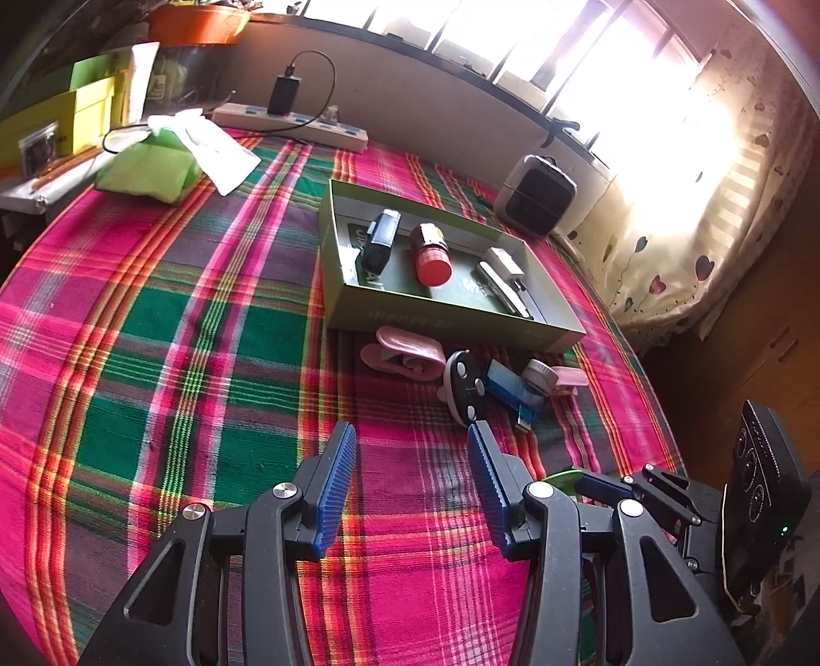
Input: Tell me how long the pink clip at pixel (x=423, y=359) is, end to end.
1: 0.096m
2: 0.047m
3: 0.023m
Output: 2: 0.047m
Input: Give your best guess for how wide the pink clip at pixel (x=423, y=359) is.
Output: 0.026m.
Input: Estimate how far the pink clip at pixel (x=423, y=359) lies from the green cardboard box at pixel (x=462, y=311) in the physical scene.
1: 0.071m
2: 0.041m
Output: 2: 0.041m
